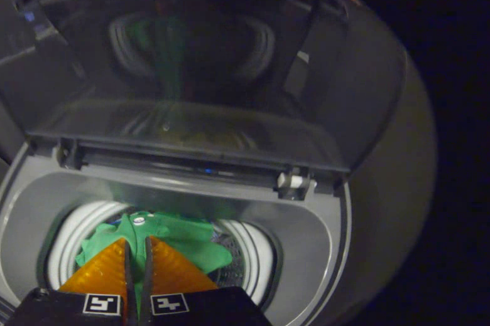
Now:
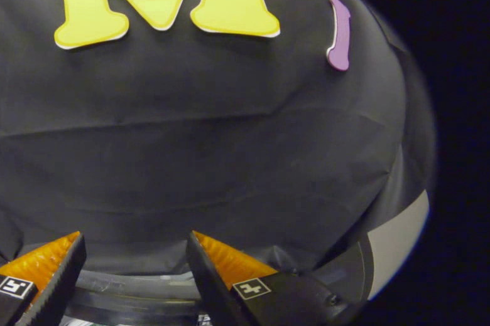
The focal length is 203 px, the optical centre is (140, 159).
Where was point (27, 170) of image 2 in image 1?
hidden
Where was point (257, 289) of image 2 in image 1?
on the gripper
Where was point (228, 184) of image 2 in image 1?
hidden
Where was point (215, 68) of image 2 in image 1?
out of view
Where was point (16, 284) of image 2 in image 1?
on the gripper
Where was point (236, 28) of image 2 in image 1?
out of view
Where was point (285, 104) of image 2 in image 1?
out of view
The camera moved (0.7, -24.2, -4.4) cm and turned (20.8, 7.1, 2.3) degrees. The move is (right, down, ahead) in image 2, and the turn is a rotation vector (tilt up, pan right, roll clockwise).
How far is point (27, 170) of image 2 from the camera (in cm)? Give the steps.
In image 1: hidden, so can't triangulate
Depth by eye: about 45.0 cm
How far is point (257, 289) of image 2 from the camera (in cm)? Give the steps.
In image 1: it moves with the camera, so can't triangulate
Depth by eye: about 5.9 cm
